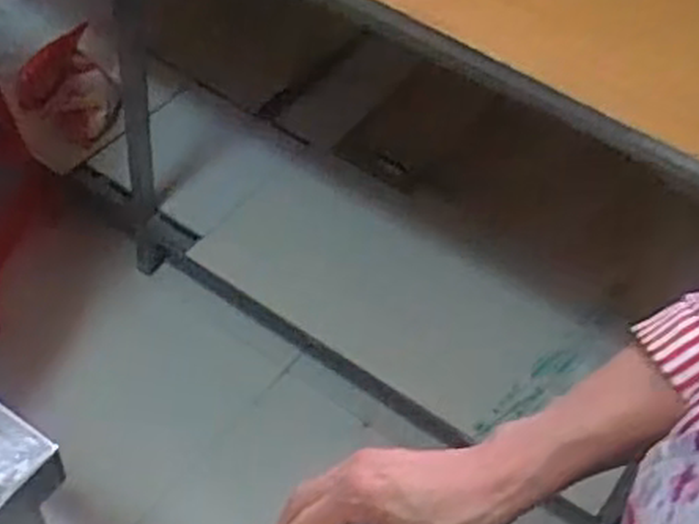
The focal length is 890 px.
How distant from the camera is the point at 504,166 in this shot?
5.576 feet

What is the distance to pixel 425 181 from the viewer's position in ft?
5.680

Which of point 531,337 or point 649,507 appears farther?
point 531,337

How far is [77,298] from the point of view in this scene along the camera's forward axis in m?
1.666

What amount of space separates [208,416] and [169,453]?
0.334 feet

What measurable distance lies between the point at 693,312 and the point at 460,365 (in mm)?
1107

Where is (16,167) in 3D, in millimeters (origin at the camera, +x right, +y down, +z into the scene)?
(-644, -182, 1689)

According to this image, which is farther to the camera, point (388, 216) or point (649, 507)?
point (388, 216)

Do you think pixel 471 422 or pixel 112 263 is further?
pixel 112 263

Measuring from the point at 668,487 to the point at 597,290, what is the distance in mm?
1426

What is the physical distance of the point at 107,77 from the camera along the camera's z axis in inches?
70.25

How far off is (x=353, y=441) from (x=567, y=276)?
51.0 cm

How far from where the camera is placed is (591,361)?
5.219 ft

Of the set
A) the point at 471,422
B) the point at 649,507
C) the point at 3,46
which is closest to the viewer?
the point at 649,507

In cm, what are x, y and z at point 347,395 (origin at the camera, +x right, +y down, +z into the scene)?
(-0.6, 24.9, 164.6)

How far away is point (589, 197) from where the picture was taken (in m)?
1.697

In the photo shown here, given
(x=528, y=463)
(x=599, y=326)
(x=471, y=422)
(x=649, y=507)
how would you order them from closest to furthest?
1. (x=649, y=507)
2. (x=528, y=463)
3. (x=471, y=422)
4. (x=599, y=326)

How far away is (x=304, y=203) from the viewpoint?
173.4cm

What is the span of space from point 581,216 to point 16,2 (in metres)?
1.363

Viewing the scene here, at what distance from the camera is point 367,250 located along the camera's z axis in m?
1.701

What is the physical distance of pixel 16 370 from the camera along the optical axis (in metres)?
1.589

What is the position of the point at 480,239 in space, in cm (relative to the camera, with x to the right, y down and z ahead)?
(24.9, -4.0, 173.2)

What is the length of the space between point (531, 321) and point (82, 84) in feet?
3.241
